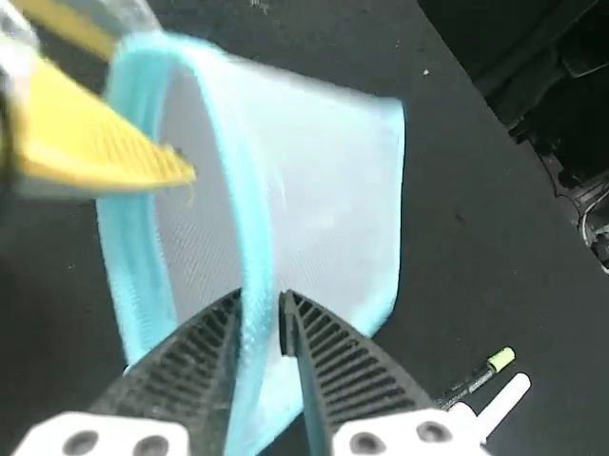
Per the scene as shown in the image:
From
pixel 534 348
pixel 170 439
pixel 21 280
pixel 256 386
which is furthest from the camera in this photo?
pixel 534 348

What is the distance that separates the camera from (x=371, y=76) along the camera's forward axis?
394mm

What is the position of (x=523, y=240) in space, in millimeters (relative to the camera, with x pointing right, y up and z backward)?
(196, -11, -396)

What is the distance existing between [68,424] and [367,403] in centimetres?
5.5

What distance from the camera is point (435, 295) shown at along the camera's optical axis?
1.145 ft

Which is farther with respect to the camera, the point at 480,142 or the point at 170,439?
the point at 480,142

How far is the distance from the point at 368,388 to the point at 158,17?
0.344 m

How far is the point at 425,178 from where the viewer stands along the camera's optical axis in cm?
38.1

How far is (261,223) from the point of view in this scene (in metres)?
0.130

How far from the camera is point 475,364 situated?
0.343 metres

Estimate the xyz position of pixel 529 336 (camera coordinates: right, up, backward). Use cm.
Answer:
(18.7, -9.3, -36.8)

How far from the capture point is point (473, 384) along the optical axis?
337 millimetres

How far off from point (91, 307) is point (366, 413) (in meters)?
0.234

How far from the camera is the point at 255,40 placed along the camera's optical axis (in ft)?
1.189

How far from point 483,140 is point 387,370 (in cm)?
37.5

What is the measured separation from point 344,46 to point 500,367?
1.013 ft

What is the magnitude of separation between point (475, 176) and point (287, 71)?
0.195m

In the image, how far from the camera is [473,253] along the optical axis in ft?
1.227

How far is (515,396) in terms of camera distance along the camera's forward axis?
343 millimetres

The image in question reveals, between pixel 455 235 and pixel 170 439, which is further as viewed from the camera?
pixel 455 235

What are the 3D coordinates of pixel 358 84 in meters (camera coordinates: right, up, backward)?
(0.042, 0.130, -0.386)

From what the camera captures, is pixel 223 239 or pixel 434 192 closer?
pixel 223 239

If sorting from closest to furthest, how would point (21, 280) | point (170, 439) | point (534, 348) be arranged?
point (170, 439) < point (21, 280) < point (534, 348)
